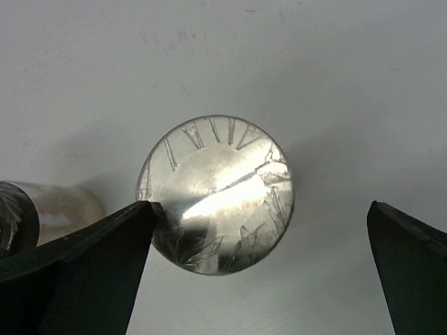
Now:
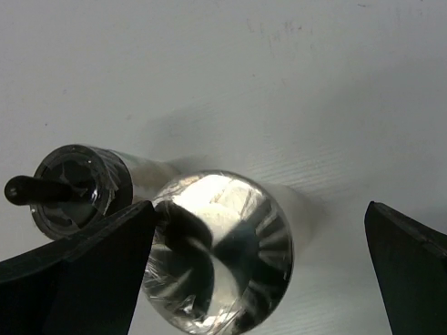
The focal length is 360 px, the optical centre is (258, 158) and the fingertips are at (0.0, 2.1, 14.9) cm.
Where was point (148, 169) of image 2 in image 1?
[55, 195]
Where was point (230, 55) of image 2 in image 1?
[128, 69]
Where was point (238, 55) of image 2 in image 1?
[136, 68]
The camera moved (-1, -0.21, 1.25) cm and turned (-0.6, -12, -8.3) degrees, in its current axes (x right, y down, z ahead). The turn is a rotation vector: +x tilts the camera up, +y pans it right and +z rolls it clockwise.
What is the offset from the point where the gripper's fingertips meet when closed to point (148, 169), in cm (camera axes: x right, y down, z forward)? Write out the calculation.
Same point in image 1: (55, 195)
Lens distortion: small
Corrected for the turn = (55, 195) rotated by (0.6, 12, 8.3) degrees = (142, 166)
Parallax in x = 142 - 148 = -6 px, too small to triangulate
Estimated depth: about 26.8 cm
Right of the camera = (x - centre x) * depth / focal length = (148 - 258) * 26.8 / 360 = -8.2 cm
Down from the camera = (y - centre y) * depth / focal length = (169 - 158) * 26.8 / 360 = 0.8 cm
From the fingertips = (right, down, depth) - fingertips = (-8.2, 0.8, 26.8) - (0.0, 2.1, 14.9) = (-8.2, -1.3, 11.9) cm
Is that point where the fingertips would close? no
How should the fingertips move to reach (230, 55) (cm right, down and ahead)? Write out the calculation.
Same point in image 1: (128, 69)
Lens distortion: small
Corrected for the turn = (128, 69) rotated by (0.6, 12, 8.3) degrees = (221, 58)
Parallax in x = 221 - 230 = -9 px, too small to triangulate
Estimated depth: about 32.5 cm
Right of the camera = (x - centre x) * depth / focal length = (230 - 258) * 32.5 / 360 = -2.5 cm
Down from the camera = (y - centre y) * depth / focal length = (55 - 158) * 32.5 / 360 = -9.3 cm
From the fingertips = (right, down, depth) - fingertips = (-2.5, -9.3, 32.5) - (0.0, 2.1, 14.9) = (-2.5, -11.4, 17.6) cm
Is that point where the fingertips would close? no
